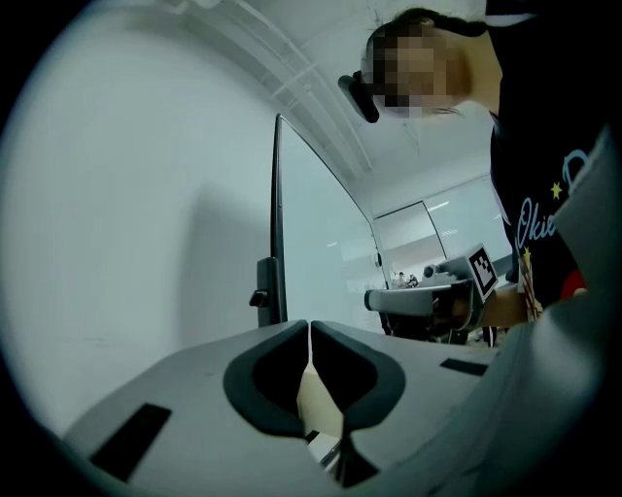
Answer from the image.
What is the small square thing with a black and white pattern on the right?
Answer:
A printed square marker.
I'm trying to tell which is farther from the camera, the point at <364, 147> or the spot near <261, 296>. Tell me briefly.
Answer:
The point at <364, 147> is the more distant one.
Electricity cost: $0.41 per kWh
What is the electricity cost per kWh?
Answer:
$0.41
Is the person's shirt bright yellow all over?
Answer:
No, it's mostly black.
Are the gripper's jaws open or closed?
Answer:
Closed or nearly closed.
